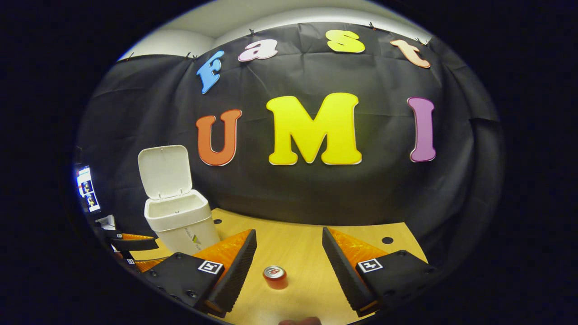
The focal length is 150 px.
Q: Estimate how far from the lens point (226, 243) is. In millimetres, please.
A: 106
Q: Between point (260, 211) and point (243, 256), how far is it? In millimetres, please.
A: 621
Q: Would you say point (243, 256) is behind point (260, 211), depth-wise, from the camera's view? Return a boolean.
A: false
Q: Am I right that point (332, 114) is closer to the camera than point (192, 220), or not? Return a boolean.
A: false
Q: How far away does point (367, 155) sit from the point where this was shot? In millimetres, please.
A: 456
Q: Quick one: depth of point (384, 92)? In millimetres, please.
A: 389
